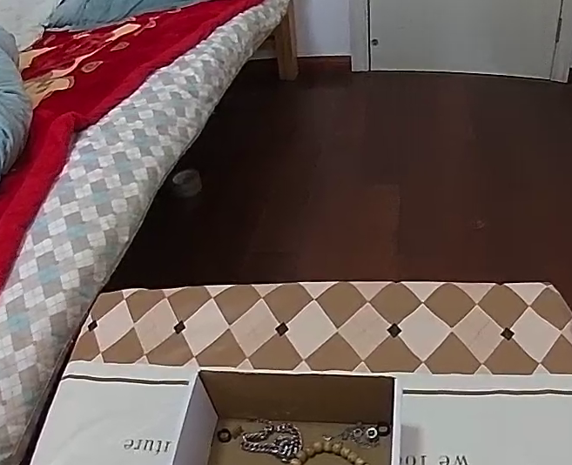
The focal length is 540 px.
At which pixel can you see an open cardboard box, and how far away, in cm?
(200, 433), 44.8 cm

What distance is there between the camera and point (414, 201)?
147.4 centimetres

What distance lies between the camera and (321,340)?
55.1 cm

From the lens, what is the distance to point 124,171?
0.908 m

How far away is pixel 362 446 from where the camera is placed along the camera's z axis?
17.51 inches

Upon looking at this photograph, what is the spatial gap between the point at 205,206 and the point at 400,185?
57.4 centimetres

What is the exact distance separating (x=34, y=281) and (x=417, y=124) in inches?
57.43

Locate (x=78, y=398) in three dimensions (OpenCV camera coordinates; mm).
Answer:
(-234, 167, 540)

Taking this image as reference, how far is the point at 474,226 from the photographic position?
1355mm

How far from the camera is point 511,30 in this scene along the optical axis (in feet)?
6.561

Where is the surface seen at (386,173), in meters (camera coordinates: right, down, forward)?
(0.295, -0.180, 1.601)

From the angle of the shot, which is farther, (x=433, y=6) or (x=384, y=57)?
(x=384, y=57)

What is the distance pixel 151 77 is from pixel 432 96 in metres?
1.217

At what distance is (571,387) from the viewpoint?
0.453 metres

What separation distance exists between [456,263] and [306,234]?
0.395 metres

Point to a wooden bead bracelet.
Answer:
(338, 450)

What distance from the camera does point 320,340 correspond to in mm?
551

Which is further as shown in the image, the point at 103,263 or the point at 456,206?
the point at 456,206

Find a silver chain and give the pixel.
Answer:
(274, 439)

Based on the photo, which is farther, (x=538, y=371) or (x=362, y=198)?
(x=362, y=198)
